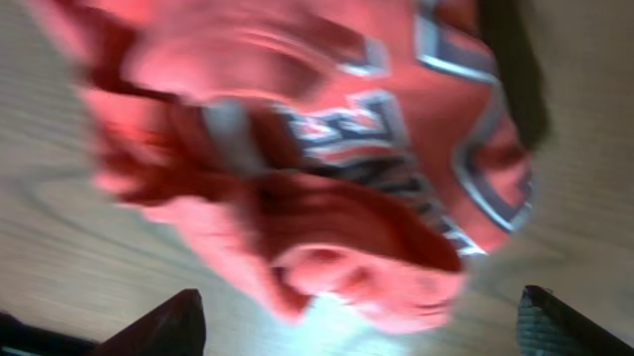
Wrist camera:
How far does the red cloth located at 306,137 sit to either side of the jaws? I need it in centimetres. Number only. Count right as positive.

-1.9

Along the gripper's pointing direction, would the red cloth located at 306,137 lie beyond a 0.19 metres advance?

no

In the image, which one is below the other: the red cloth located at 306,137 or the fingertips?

the fingertips

